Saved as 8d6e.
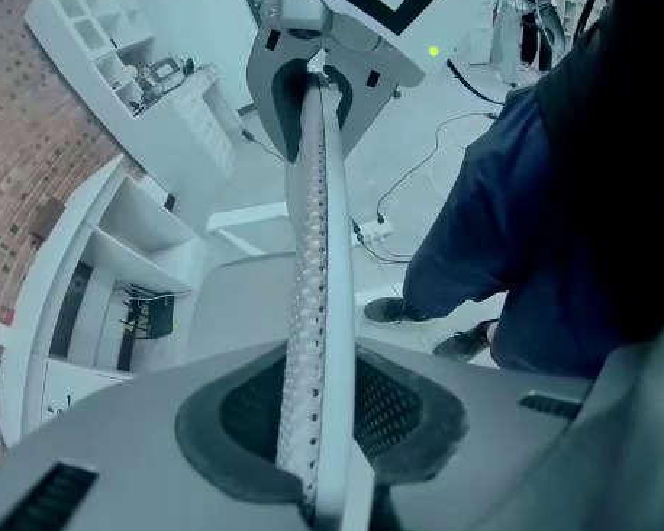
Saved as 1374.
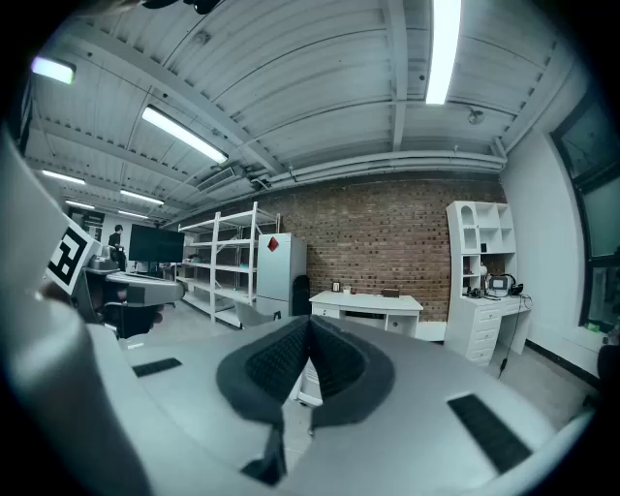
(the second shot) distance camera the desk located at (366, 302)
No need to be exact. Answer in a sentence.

Seen from the camera, the desk located at (366, 302) lies at a depth of 1451 millimeters.

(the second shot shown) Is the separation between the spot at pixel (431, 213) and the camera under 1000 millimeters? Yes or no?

No.

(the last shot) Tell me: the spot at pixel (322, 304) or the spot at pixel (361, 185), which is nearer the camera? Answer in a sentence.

Of the spot at pixel (322, 304) and the spot at pixel (361, 185), the shallower in depth is the spot at pixel (322, 304).

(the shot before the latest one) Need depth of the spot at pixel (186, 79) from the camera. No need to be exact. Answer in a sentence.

The range from the camera to the spot at pixel (186, 79) is 1049 millimeters.

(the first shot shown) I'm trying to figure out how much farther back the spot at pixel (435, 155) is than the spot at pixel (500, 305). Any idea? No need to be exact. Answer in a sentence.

Along the optical axis, the spot at pixel (435, 155) is offset behind the spot at pixel (500, 305) by 374 millimeters.

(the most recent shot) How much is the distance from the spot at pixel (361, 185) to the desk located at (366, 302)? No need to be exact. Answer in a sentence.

The spot at pixel (361, 185) and the desk located at (366, 302) sit about 1640 millimeters from each other.

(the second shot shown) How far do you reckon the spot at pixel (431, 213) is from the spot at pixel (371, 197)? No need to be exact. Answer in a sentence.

The estimated distance from the spot at pixel (371, 197) to the spot at pixel (431, 213) is 872 millimeters.

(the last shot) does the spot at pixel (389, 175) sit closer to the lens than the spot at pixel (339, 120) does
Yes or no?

No.

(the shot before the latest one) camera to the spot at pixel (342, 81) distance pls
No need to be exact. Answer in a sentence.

Measured from the camera, the spot at pixel (342, 81) is 110 millimeters away.

